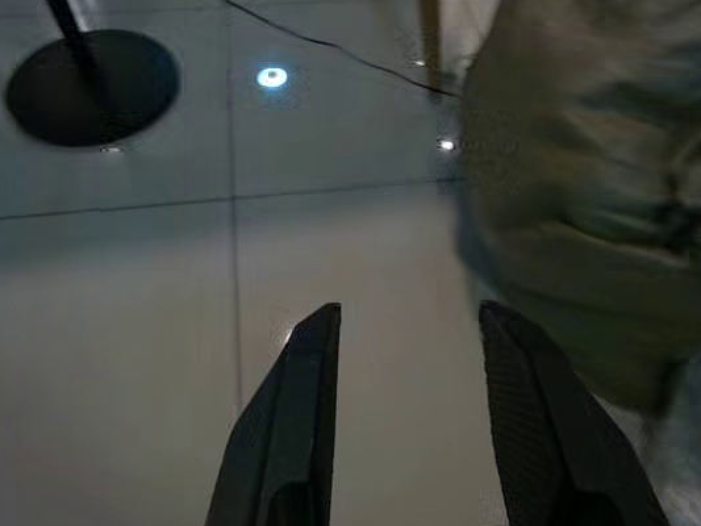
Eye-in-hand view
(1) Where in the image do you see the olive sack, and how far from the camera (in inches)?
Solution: (614,166), 21 in
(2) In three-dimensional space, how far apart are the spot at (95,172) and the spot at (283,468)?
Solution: 41 in
